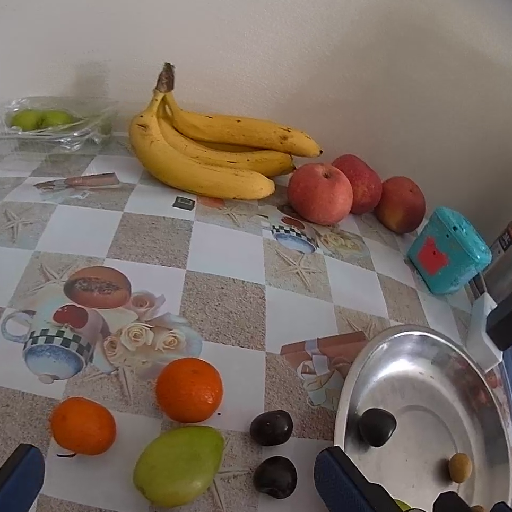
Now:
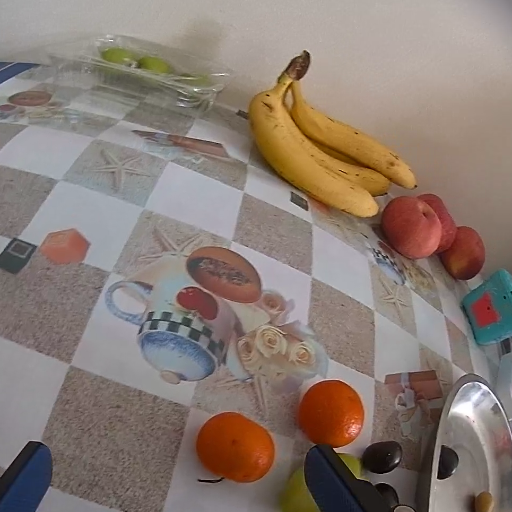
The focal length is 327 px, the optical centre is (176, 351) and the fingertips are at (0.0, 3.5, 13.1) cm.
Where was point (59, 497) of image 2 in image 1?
out of view
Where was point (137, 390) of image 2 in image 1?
[21, 392]
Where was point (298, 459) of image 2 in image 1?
[160, 436]
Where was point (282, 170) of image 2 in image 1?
[166, 179]
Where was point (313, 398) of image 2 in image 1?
[164, 377]
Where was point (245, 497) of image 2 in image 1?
[111, 473]
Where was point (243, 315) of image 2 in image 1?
[110, 318]
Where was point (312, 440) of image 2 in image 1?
[173, 418]
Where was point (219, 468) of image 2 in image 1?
[65, 443]
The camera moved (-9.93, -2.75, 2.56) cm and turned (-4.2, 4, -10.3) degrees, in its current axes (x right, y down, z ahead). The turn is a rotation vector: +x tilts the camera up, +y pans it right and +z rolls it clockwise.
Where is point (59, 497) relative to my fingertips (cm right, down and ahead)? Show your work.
In image 1: out of view, so can't triangulate
Depth ≈ 13.5 cm
Right of the camera ≈ -5.5 cm
Down from the camera ≈ 6.9 cm
From the fingertips = (right, down, depth) - fingertips = (-5.5, 6.9, 13.5) - (0.0, 3.5, 13.1) = (-5.5, 3.4, 0.4) cm
Would closing now pinch that exact spot? no
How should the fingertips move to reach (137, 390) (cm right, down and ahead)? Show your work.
In image 1: (21, 392)
Lens distortion: too large to triangulate
Depth ≈ 16.6 cm
Right of the camera = (x - centre x) · depth / focal length = (137 - 176) · 16.6 / 327 = -2.0 cm
Down from the camera = (y - centre y) · depth / focal length = (390 - 351) · 16.6 / 327 = 2.0 cm
From the fingertips = (right, down, depth) - fingertips = (-2.0, 2.0, 16.6) - (0.0, 3.5, 13.1) = (-2.0, -1.5, 3.5) cm
Would closing now pinch that exact spot? no
